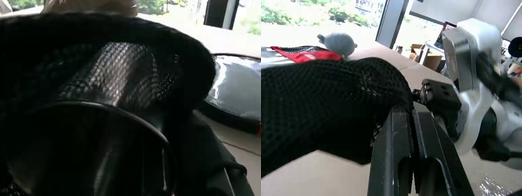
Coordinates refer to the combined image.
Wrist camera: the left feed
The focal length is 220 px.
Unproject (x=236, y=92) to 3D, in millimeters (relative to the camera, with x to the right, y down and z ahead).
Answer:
(144, -8, 293)

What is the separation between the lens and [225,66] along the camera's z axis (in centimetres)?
35.9

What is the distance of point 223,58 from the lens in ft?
1.272

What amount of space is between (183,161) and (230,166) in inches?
0.50

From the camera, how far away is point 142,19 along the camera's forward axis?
61 mm

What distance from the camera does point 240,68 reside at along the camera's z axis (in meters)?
0.353

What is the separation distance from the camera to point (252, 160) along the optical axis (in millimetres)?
216

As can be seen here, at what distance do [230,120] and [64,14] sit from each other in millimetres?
243

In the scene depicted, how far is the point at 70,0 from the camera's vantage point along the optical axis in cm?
41.2

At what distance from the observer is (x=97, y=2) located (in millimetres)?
398

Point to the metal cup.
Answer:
(86, 163)

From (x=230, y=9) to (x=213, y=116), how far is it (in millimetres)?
600

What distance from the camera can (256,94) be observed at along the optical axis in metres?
0.290

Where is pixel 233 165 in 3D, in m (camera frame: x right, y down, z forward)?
(0.028, 0.018, 0.057)

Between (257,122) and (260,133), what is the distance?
0.046ft
